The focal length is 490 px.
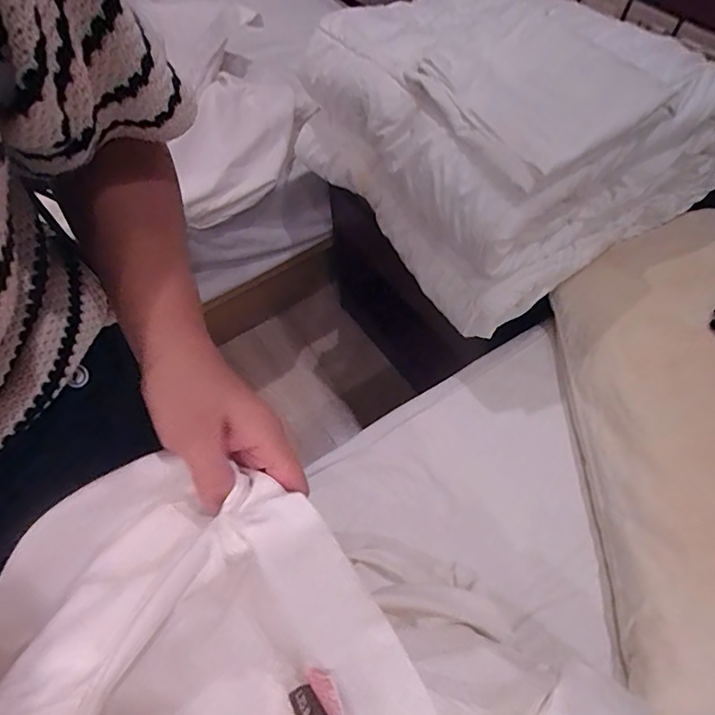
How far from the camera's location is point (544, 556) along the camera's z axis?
59.1 cm

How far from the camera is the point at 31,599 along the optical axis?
23.8 centimetres

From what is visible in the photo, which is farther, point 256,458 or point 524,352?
point 524,352

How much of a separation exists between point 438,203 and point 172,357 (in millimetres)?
494

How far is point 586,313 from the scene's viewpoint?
0.70 m

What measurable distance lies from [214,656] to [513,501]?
0.48 metres

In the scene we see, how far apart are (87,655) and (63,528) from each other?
0.275ft

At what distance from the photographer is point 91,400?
0.33 meters

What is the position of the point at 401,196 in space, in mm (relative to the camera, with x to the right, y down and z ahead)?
(65, -238, 730)

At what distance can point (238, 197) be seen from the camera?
3.156ft

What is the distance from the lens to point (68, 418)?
1.054 ft

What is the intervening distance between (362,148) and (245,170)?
0.28 metres

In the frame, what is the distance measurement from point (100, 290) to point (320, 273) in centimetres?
97.5

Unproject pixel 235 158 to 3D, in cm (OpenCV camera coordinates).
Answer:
(-23.8, -38.5, 95.3)

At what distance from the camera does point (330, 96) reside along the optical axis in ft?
2.62

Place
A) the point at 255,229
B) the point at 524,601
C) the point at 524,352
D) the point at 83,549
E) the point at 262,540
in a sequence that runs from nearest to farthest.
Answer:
the point at 262,540 → the point at 83,549 → the point at 524,601 → the point at 524,352 → the point at 255,229

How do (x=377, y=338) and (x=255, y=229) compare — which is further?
(x=377, y=338)

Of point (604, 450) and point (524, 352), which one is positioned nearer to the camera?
point (604, 450)

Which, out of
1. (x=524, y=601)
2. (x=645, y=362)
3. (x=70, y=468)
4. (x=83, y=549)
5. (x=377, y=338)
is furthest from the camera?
(x=377, y=338)

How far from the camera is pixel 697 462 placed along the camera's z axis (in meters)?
0.56

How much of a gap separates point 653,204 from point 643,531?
0.43 m

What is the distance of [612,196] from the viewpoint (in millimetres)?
653

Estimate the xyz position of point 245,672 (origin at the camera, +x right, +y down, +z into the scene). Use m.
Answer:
(-0.059, 0.164, 0.250)
